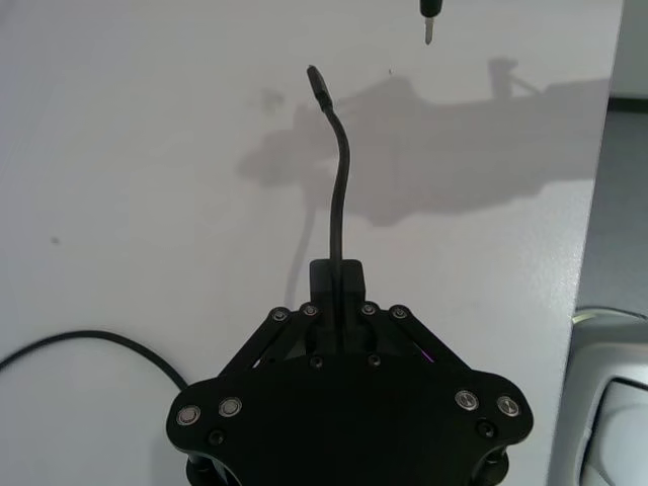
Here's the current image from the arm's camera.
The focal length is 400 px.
distance from camera to point (34, 345) (centimeters): 26.4
est. distance point (34, 345) to point (114, 462) (centimeters): 9.8
viewer distance to point (36, 148) (centimeters): 31.9
